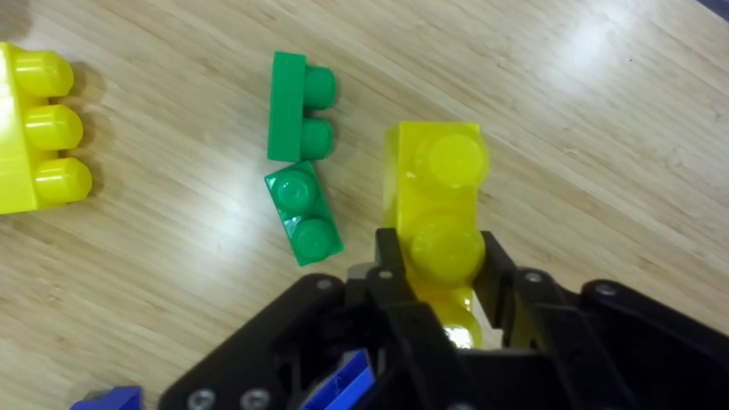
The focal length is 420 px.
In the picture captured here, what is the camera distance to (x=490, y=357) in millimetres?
94

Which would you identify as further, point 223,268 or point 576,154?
point 576,154

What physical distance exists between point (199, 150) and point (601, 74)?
0.285 meters

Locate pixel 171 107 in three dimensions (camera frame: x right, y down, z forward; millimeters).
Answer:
(-125, -64, 270)

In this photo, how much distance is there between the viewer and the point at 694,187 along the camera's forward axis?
0.318 m

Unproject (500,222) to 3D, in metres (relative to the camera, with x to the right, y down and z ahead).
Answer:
(0.099, 0.011, 0.304)

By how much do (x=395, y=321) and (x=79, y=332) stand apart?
0.277m

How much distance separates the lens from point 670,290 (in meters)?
0.327

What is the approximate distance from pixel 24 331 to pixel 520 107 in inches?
14.58

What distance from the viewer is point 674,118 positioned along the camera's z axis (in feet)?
1.014

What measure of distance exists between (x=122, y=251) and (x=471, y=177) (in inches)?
9.39

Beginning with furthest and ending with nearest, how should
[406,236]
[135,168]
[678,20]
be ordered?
[678,20], [135,168], [406,236]

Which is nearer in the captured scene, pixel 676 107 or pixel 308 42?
pixel 308 42

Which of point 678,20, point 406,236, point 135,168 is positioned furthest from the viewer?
point 678,20

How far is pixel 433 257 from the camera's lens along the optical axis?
15.1 centimetres

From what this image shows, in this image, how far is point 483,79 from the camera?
0.291 metres

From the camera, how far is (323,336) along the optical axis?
11.5 centimetres

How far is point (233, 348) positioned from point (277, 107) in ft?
0.594

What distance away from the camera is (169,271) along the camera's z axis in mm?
281

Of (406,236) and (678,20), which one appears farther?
(678,20)

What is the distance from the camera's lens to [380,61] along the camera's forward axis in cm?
28.1

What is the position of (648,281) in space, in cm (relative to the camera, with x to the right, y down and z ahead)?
(22.0, 5.8, 32.4)

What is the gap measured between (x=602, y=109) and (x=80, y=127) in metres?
0.351
